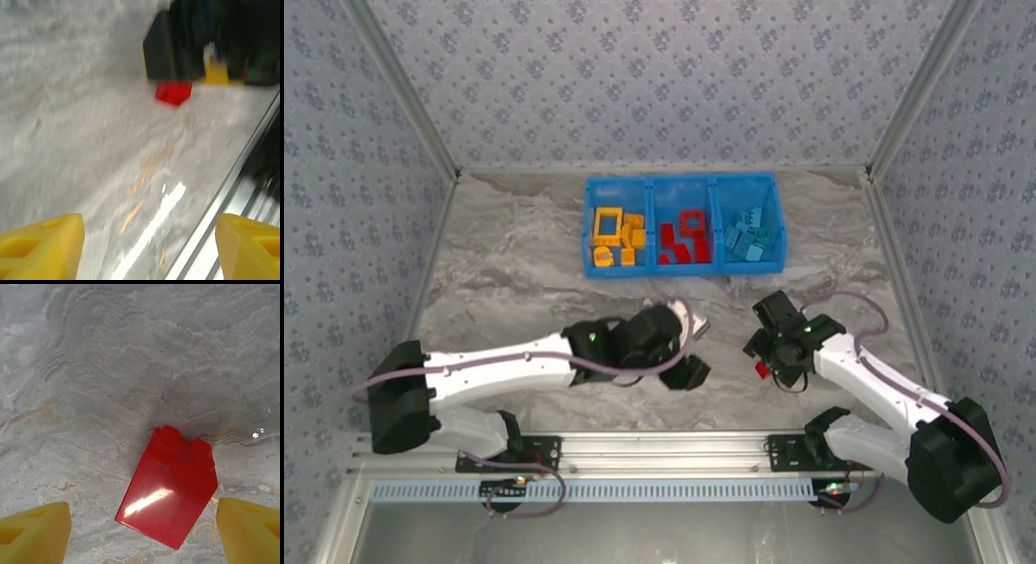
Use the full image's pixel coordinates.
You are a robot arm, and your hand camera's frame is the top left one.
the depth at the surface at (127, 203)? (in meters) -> around 0.238 m
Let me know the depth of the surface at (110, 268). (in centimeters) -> around 21.8 cm
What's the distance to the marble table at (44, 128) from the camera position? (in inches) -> around 9.1 in
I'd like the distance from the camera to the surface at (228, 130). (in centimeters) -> around 29.8 cm
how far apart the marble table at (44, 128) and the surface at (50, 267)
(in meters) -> around 0.187 m
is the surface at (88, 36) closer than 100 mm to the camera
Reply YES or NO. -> NO
